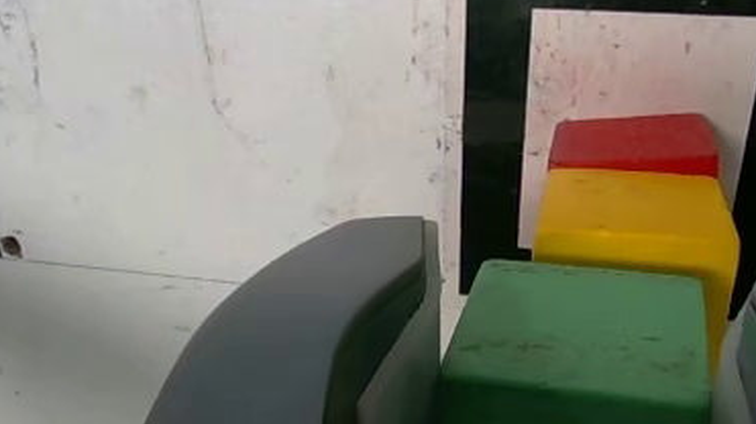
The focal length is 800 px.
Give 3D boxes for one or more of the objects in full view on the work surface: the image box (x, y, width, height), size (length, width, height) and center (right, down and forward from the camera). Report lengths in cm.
1. red block: [548, 114, 171, 65], [3.9, 0.7, 3.8], [6.5, -1.9, 20.6] cm

